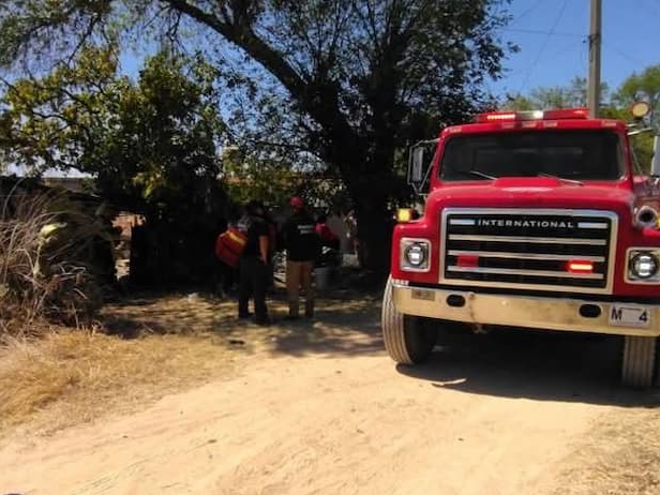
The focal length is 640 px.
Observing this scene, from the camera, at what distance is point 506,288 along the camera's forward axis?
543cm

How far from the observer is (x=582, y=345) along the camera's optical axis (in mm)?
7326

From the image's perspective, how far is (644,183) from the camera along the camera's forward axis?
6047 mm

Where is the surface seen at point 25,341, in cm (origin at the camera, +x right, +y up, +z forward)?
(-314, -96, 685)

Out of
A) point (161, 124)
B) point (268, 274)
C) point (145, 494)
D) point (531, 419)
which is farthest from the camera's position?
point (161, 124)

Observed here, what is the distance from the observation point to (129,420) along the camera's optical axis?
16.4 ft

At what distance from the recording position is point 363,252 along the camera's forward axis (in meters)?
13.3

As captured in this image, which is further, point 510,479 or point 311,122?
point 311,122

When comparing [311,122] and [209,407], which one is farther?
[311,122]

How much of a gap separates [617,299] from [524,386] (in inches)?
48.3

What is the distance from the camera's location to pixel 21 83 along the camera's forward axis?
455 inches

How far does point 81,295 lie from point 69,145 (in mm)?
5033

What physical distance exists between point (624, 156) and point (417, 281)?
7.62 ft

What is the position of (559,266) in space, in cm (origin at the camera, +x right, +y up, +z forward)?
(191, -15, 524)

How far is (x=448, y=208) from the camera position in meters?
5.64

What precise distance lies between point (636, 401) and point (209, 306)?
6.81 meters

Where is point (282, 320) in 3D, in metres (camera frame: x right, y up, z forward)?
(-0.66, -1.03, 9.14)

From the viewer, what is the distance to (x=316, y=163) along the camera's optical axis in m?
13.2

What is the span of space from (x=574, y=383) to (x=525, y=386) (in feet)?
1.60

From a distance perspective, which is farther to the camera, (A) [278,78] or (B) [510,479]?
(A) [278,78]

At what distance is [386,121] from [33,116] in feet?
21.3

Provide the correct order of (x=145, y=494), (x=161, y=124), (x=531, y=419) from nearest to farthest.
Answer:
(x=145, y=494) < (x=531, y=419) < (x=161, y=124)

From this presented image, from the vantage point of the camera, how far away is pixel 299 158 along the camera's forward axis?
13.1 meters
